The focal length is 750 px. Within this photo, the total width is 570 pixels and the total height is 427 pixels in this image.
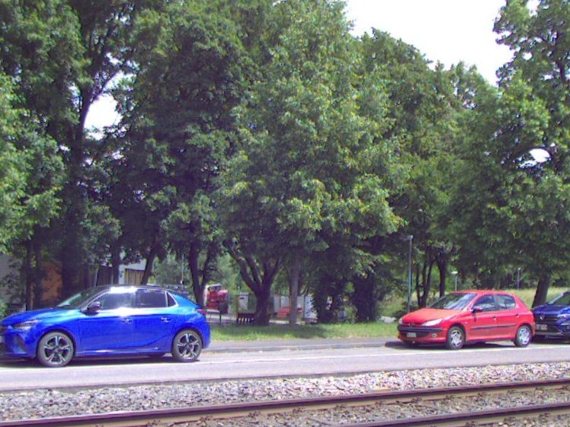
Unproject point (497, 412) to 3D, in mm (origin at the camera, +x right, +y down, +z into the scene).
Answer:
(2507, 2267, 8896)

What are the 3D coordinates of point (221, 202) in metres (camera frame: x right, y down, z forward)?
(-1.85, -0.29, 21.47)

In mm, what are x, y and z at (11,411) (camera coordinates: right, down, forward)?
(-2909, 2009, 7636)

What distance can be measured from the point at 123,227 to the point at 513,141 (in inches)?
597

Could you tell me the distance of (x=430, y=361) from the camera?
1424cm

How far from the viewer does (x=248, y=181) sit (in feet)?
66.7

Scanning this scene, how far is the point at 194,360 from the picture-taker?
1385cm

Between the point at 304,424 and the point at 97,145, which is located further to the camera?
the point at 97,145

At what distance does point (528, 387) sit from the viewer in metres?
11.5

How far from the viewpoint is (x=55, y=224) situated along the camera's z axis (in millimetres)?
26776

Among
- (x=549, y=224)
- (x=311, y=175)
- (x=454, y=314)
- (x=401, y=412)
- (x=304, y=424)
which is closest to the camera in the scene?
(x=304, y=424)

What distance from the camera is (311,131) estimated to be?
64.0 feet

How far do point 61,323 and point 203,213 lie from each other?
520 inches

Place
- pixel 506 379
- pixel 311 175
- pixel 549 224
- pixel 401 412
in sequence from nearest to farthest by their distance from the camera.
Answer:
1. pixel 401 412
2. pixel 506 379
3. pixel 311 175
4. pixel 549 224

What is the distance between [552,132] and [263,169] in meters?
11.1

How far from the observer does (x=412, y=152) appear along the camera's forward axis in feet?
113

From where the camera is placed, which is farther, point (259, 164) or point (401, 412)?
point (259, 164)

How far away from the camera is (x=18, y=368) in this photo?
39.2 ft

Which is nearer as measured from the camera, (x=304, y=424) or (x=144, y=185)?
(x=304, y=424)

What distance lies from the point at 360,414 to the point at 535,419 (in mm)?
1951

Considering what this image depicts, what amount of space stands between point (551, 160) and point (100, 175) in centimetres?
1648

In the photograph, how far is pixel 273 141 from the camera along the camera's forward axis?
21.0 m

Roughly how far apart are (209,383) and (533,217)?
17.8 meters
